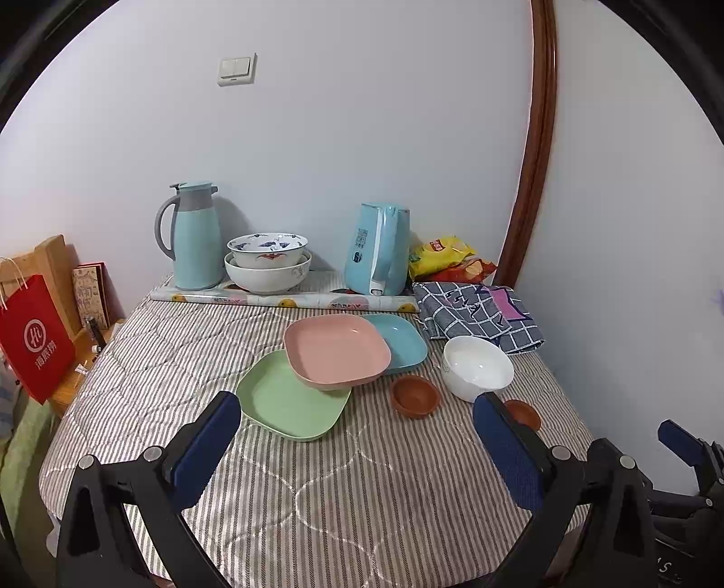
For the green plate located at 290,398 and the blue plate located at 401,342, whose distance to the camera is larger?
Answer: The blue plate.
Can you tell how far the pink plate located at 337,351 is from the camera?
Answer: Around 0.411 metres.
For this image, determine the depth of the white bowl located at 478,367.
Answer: Around 0.433 metres.
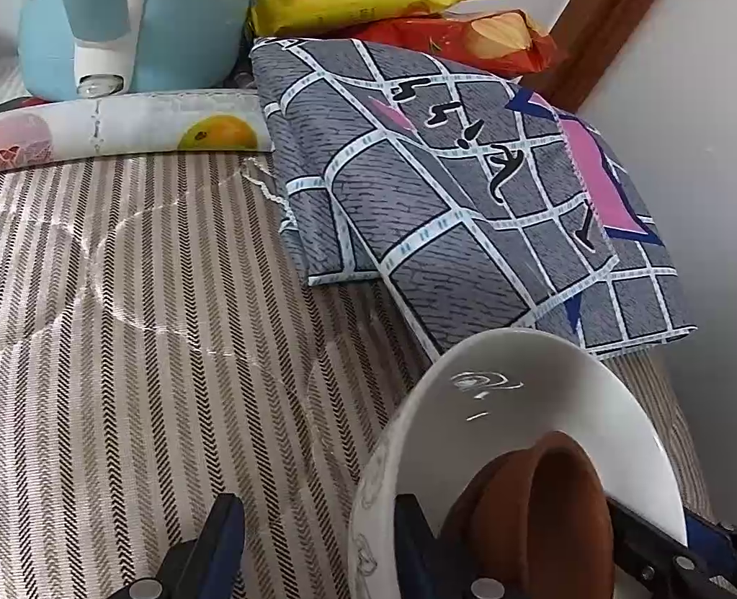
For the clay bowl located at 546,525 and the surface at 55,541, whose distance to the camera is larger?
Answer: The clay bowl located at 546,525.
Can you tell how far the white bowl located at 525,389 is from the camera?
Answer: Around 0.134 metres.
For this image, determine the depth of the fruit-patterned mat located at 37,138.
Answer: Around 0.155 metres.
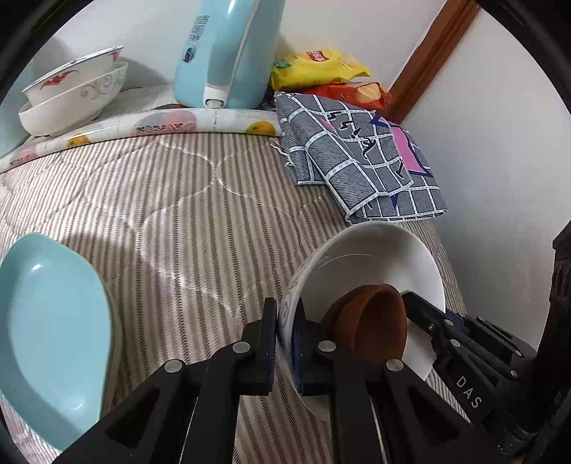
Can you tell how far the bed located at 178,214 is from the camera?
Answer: Around 0.177 metres.
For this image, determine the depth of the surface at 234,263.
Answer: Around 0.174 metres.
